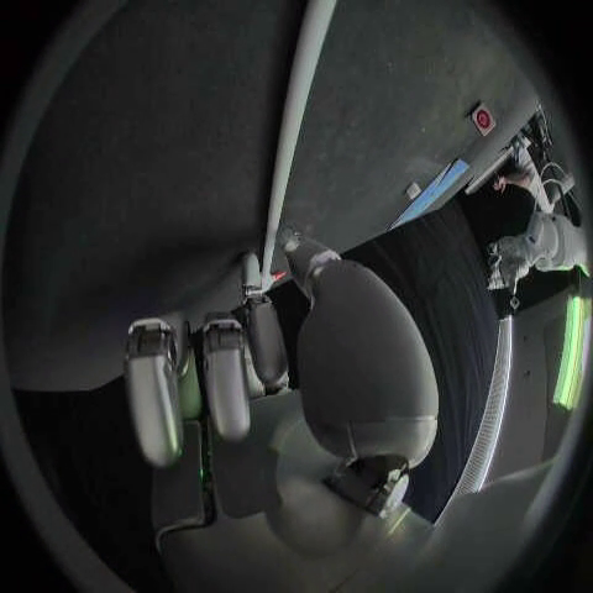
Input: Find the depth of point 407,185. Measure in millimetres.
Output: 187 mm
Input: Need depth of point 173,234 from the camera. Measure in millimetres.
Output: 79 mm
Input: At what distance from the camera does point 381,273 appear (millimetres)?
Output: 820 mm
